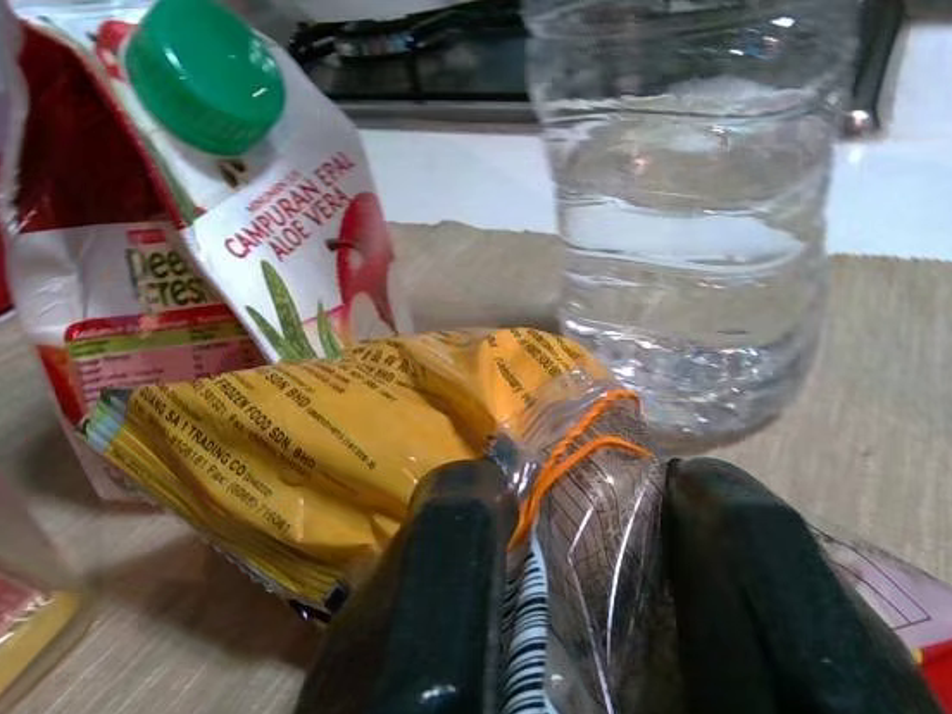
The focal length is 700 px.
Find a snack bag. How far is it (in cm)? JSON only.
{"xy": [188, 206], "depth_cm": 12.8}
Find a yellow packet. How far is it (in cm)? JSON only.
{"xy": [292, 461], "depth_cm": 11.4}
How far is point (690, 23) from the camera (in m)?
0.114
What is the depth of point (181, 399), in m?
0.116
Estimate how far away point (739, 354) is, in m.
0.151
